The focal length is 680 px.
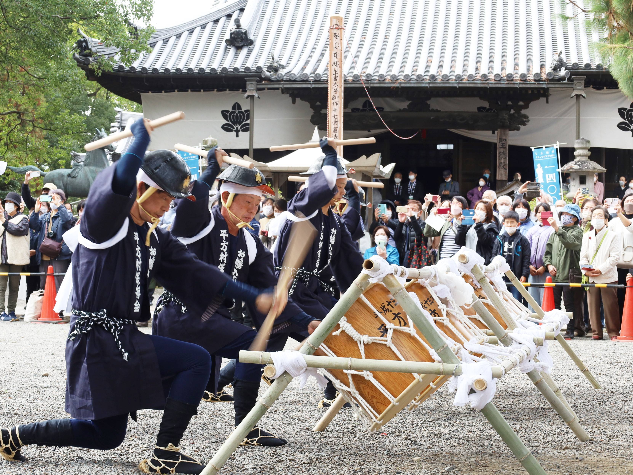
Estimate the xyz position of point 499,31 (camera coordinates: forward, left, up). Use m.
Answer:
(15.50, -4.21, 4.73)

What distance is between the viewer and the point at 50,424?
9.99 ft

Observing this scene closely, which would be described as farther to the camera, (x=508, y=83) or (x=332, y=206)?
(x=508, y=83)

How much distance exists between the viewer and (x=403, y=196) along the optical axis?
14.9 m

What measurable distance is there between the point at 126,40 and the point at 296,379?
8.94 meters

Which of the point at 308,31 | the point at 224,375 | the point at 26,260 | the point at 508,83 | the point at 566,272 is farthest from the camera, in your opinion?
the point at 308,31

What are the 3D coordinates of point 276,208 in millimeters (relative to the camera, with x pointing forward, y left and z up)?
(9080, 541, 392)

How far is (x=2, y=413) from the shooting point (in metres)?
4.20

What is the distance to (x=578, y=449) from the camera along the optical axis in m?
3.55

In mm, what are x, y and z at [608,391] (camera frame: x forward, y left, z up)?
(4885, -2112, -1116)

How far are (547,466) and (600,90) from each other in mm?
12666

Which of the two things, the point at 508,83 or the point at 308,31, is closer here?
the point at 508,83

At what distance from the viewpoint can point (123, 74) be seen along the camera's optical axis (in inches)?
548

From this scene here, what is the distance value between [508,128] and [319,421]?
1140cm

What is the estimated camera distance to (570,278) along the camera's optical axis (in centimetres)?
772

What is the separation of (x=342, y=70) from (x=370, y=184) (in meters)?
5.82

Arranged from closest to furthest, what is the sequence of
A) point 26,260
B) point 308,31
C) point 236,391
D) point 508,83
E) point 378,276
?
point 378,276 < point 236,391 < point 26,260 < point 508,83 < point 308,31

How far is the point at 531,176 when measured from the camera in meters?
15.1

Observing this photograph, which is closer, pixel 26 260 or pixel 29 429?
pixel 29 429

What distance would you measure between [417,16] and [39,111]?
31.3ft

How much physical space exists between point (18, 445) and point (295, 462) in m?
1.32

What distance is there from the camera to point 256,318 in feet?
12.5

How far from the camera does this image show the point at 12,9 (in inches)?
467
